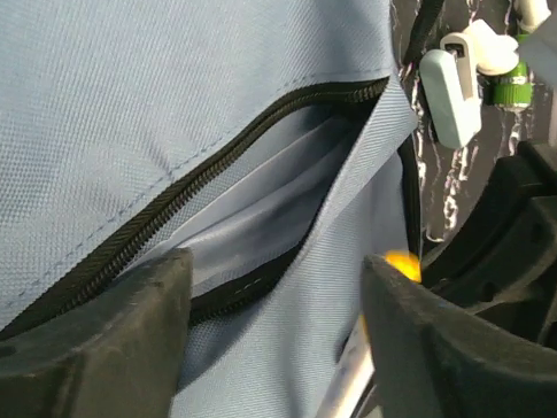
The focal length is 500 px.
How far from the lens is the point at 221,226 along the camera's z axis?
15.3 centimetres

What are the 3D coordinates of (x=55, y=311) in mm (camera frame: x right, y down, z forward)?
(-49, 23, 110)

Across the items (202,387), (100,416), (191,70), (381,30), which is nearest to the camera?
(100,416)

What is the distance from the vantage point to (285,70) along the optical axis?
0.140 meters

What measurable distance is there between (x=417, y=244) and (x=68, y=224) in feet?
0.737

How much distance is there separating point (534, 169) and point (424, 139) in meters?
0.293

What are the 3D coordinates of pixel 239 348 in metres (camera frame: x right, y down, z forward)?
(-0.014, 0.051, 0.183)

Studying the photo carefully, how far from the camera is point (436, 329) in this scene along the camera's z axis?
0.279ft

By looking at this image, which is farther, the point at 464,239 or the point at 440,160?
the point at 440,160

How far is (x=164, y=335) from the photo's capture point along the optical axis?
0.389 ft

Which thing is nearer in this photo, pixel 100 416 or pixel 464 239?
pixel 100 416

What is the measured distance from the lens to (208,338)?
0.169 m

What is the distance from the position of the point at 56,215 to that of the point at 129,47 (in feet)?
0.133

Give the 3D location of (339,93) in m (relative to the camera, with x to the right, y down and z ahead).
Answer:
(0.019, -0.036, 0.153)

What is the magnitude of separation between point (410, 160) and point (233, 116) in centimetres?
15.6

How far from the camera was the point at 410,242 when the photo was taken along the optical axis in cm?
29.3

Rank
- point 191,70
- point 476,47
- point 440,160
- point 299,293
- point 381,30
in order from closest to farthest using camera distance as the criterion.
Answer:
point 191,70, point 381,30, point 299,293, point 476,47, point 440,160

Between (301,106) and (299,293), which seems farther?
(299,293)

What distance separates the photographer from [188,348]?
0.164 metres

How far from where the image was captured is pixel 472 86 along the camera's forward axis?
46.3 centimetres

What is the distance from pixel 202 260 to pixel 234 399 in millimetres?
68

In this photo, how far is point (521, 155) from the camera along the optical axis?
0.674ft

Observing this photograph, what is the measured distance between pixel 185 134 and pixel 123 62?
2.3 cm
